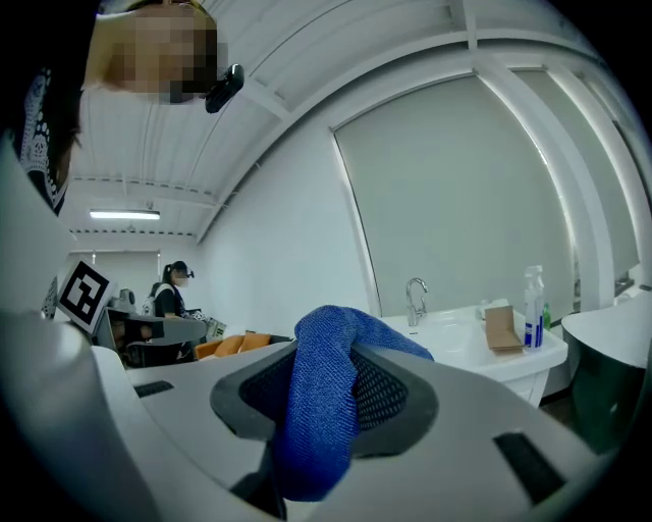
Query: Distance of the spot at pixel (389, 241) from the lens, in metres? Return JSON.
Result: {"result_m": 1.01}
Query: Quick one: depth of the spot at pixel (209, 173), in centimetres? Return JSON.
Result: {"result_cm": 164}
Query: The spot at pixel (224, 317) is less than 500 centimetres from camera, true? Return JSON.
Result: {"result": true}
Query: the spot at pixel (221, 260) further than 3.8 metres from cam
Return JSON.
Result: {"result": false}
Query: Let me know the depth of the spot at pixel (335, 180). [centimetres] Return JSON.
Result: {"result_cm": 110}
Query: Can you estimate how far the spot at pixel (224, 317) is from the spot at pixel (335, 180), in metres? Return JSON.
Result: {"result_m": 2.88}
